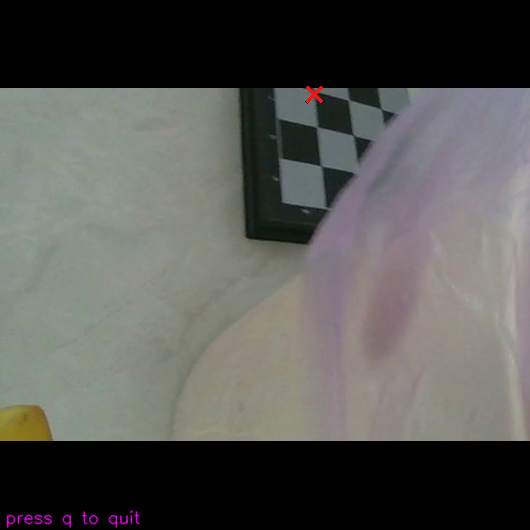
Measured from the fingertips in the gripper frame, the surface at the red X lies 1 in right, 0 in up and 15 in forward.
